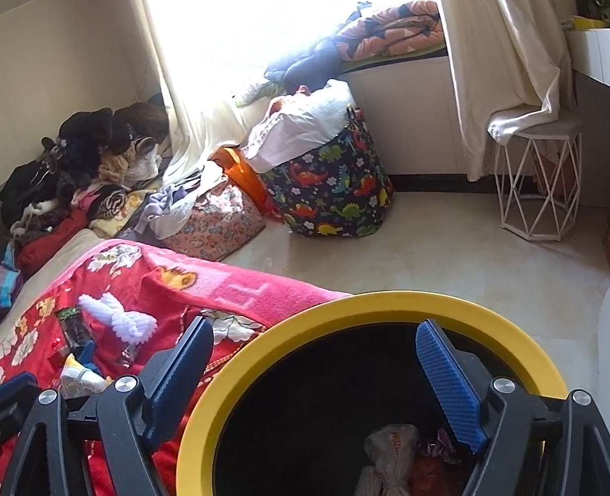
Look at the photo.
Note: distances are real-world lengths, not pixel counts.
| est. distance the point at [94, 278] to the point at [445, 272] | 104 cm. |
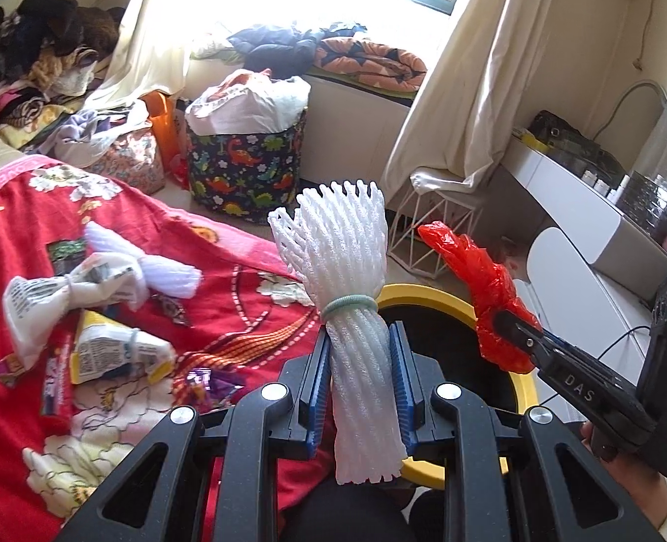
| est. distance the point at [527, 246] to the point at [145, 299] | 150 cm. |
